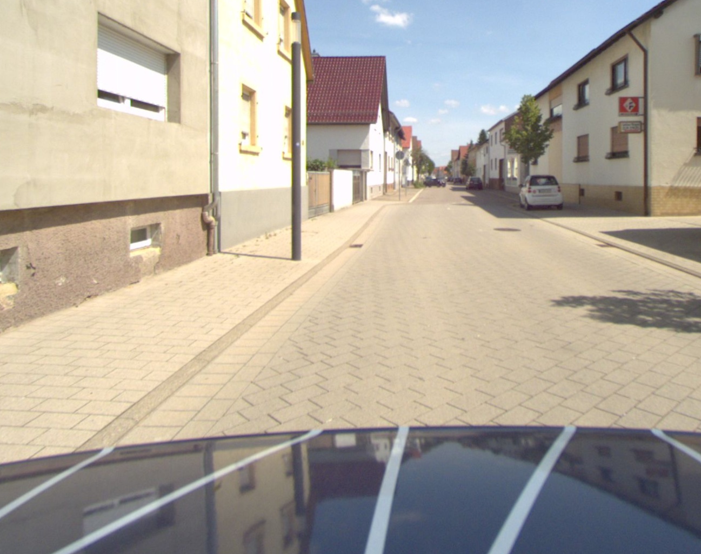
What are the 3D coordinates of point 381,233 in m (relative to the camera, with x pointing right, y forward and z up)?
(0.98, 14.30, 1.30)

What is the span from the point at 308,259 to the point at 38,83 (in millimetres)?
5890

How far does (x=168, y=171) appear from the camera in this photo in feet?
24.4

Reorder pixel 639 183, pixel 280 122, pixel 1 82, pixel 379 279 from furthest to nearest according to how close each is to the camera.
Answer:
pixel 639 183 > pixel 280 122 > pixel 379 279 > pixel 1 82

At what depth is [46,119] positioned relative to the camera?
511cm

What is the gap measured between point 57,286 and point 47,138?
63.0 inches

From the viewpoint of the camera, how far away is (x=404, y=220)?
61.4ft

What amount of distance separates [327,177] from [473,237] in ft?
28.8

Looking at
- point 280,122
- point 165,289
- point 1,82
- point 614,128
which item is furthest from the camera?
point 614,128

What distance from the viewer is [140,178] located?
6800mm

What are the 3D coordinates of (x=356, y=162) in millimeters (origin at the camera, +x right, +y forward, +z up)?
(561, 30746, 7306)

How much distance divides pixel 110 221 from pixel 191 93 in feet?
8.82

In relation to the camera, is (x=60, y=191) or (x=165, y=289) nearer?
(x=60, y=191)

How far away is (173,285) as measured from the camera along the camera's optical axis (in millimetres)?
7773

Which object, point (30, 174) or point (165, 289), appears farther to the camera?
point (165, 289)

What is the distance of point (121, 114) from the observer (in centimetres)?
659

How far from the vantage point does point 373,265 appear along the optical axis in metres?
9.55

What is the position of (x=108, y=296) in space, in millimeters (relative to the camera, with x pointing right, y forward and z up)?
(-2965, 6726, -178)

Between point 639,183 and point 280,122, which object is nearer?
point 280,122

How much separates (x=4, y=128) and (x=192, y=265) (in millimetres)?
4398

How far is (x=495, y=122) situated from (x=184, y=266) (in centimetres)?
5037

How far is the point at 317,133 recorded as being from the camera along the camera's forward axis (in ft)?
100

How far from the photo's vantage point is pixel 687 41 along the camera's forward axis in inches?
572
